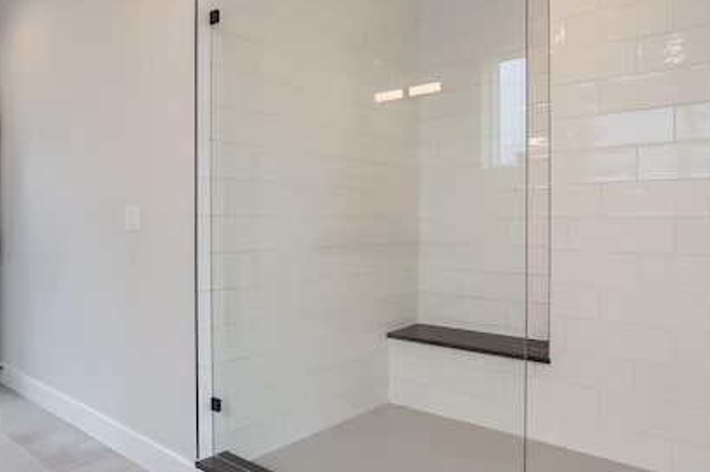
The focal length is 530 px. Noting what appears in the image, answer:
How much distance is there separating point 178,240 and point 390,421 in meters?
1.27

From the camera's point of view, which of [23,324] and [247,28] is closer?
[247,28]

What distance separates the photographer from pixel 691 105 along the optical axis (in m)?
2.08

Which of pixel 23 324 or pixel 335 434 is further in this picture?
pixel 23 324

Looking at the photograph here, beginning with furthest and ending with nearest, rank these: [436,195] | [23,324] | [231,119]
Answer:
[23,324] > [436,195] > [231,119]

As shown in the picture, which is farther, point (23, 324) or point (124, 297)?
point (23, 324)

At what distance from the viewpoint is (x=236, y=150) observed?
7.28 ft

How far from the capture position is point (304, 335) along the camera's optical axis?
244 cm

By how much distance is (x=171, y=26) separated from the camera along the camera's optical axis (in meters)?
2.23

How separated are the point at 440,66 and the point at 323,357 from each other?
1499mm

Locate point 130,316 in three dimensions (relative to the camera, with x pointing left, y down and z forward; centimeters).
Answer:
(103, 36, 250)

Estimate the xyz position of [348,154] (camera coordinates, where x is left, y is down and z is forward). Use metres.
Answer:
(0.03, -0.39, 2.51)

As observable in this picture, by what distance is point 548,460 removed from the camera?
2.33 meters

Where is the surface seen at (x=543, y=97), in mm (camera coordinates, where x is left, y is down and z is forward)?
(-902, -663, 2493)

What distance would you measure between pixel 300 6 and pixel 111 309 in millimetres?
1678

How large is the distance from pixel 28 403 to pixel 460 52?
10.4ft

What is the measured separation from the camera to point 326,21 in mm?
2409

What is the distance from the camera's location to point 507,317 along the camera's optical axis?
2464 mm

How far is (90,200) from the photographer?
2.75 meters

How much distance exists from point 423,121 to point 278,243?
931 mm

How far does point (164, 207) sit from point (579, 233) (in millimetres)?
1838

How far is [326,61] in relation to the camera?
2415mm

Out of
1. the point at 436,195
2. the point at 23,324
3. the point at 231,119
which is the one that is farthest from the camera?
the point at 23,324
